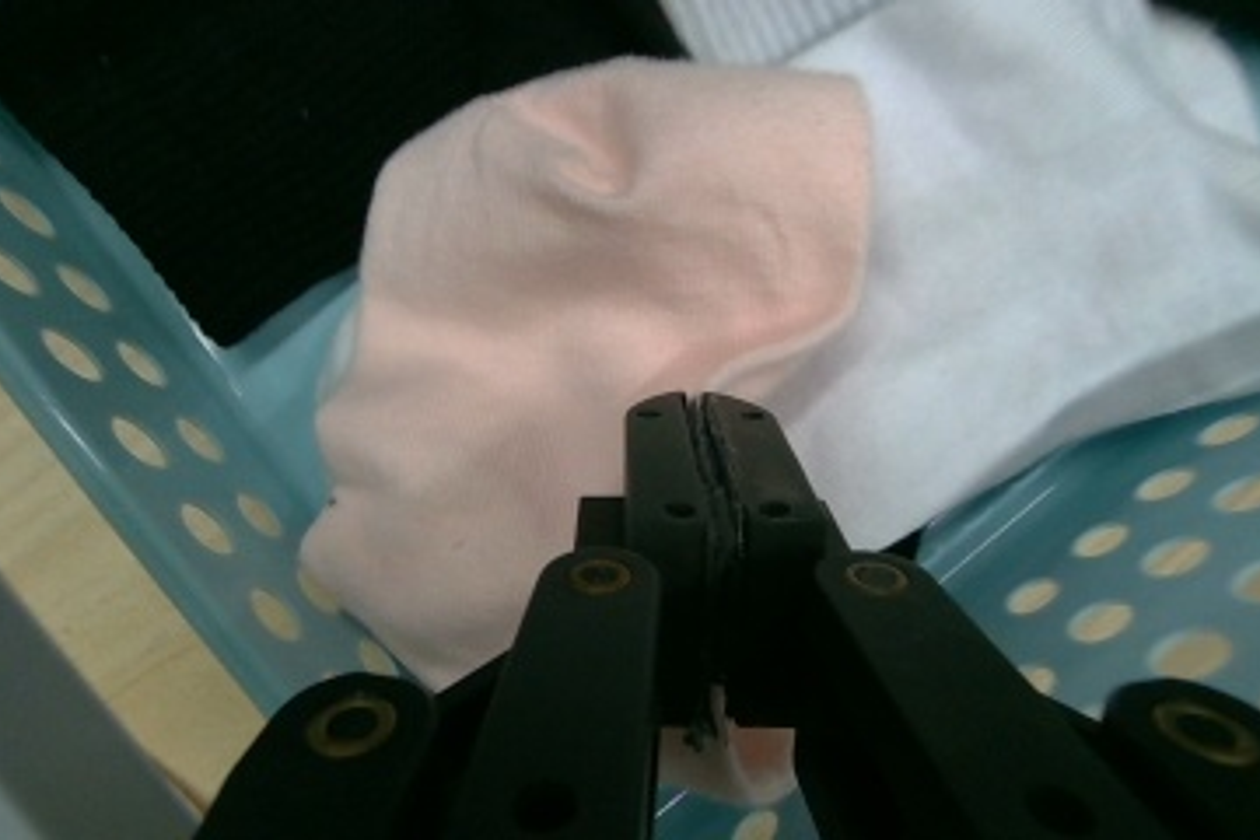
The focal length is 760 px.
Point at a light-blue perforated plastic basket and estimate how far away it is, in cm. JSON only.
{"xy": [1163, 558], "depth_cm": 11.4}
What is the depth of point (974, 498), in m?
0.144
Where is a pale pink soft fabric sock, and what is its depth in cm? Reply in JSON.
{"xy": [617, 253], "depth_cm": 9.9}
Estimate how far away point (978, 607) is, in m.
0.133
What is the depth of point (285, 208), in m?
0.133
